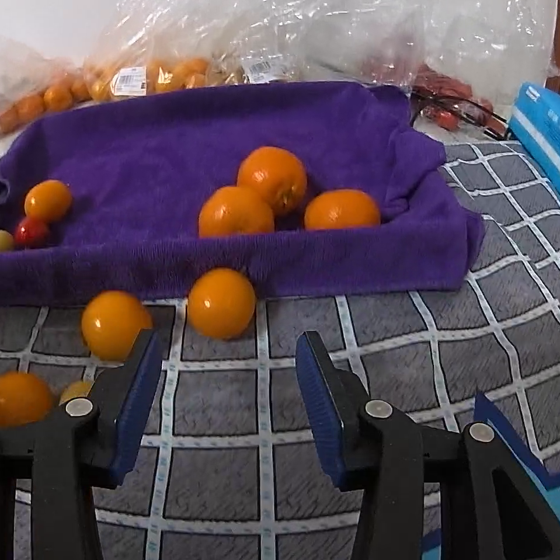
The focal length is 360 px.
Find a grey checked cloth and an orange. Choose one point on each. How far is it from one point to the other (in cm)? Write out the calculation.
Grey checked cloth: pixel (197, 489), depth ≈ 11.9 cm
Orange: pixel (272, 173), depth ≈ 19.9 cm
Offset in the image plane ≈ 14.3 cm
Depth offset = 19.9 − 11.9 = 8.0 cm
Total distance = √(offset in the image plane² + depth offset²) = √(14.3² + 8.0²) = 16.4 cm
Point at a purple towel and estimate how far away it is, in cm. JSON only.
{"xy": [142, 165], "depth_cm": 28.4}
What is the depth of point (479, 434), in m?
0.060
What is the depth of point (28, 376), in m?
0.139
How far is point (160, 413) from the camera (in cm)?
14.7
